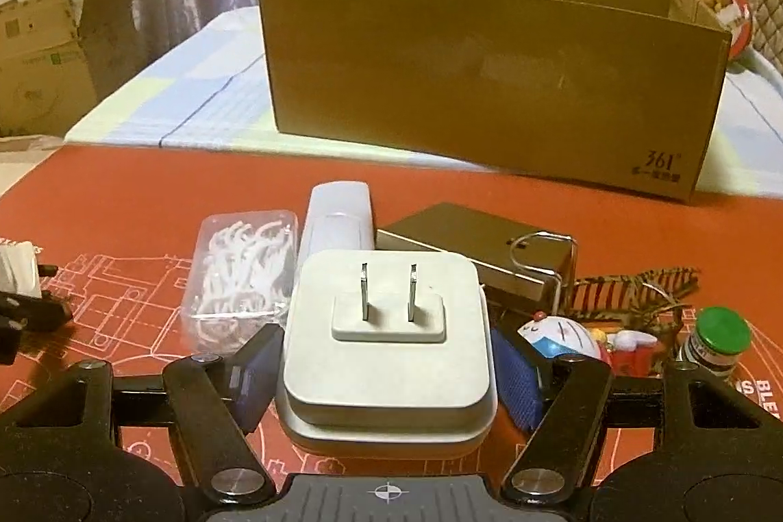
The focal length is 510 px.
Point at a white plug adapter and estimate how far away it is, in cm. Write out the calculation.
Position in the image: (386, 359)
Opposite edges: (284, 352), (492, 356)
Apparent size = √((492 - 284)² + (356 - 352)²) = 208 px
True size ≈ 4.9 cm
Distance = focal length × true size / apparent size = 510 × 4.9 / 208 = 12.0 cm
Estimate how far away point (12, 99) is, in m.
1.05
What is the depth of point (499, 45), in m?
0.31
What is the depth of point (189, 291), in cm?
24.2
